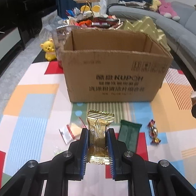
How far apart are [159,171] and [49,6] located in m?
2.497

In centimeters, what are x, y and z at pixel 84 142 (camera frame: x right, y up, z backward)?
(-1.2, -3.7, -9.3)

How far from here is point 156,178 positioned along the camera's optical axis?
0.198ft

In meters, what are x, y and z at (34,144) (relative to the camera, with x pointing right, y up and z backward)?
(-0.154, -0.109, -0.239)

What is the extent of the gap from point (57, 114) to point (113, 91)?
155 mm

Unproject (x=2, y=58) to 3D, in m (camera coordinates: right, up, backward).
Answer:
(-1.111, 0.474, -0.984)

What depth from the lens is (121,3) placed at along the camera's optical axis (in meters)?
1.585

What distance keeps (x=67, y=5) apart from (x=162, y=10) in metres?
1.893

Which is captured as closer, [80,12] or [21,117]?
[21,117]

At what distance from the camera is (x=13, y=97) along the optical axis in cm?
32.8

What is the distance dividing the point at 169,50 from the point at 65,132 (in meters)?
0.433

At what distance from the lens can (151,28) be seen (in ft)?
1.078

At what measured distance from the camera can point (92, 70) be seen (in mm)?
231

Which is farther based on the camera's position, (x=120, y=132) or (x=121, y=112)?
(x=121, y=112)

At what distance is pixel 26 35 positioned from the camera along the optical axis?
155.2 centimetres

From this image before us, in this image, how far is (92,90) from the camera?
0.906 feet

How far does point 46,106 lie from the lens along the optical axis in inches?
12.22

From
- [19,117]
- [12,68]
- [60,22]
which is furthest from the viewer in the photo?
[12,68]

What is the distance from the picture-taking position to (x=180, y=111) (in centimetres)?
30.5

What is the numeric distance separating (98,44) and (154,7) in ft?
7.795

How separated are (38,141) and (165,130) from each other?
321 millimetres

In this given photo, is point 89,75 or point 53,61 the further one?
point 53,61

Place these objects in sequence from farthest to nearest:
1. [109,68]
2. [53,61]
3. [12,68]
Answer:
1. [12,68]
2. [53,61]
3. [109,68]
